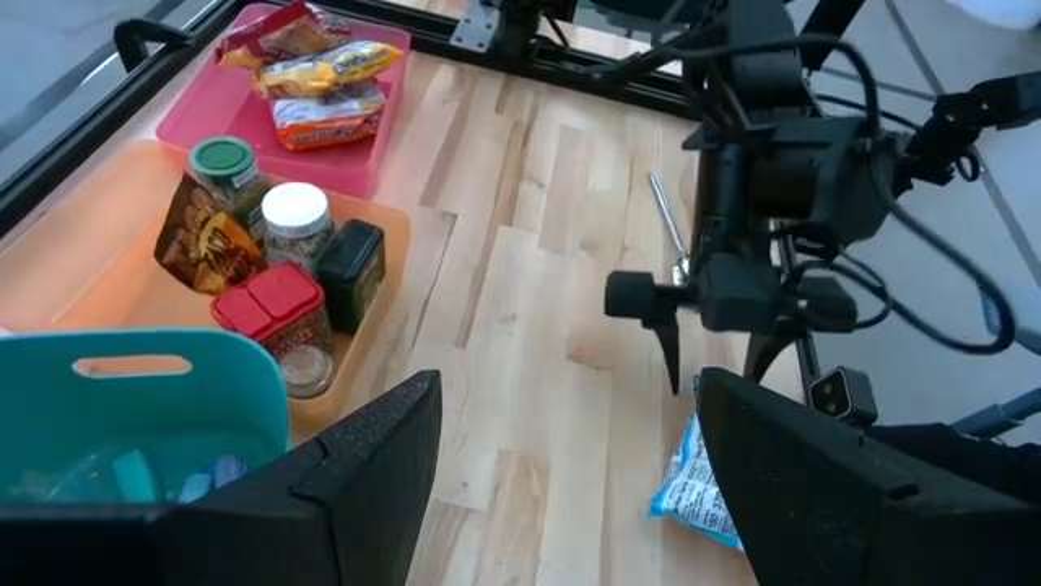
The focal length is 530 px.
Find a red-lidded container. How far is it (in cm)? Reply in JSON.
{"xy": [269, 310], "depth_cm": 35.7}
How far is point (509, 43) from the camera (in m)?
0.700
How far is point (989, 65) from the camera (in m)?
3.198
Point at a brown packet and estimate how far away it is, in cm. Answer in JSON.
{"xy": [207, 253], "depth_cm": 37.8}
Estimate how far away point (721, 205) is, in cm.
38.3
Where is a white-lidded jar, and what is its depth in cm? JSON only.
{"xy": [295, 205], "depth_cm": 38.0}
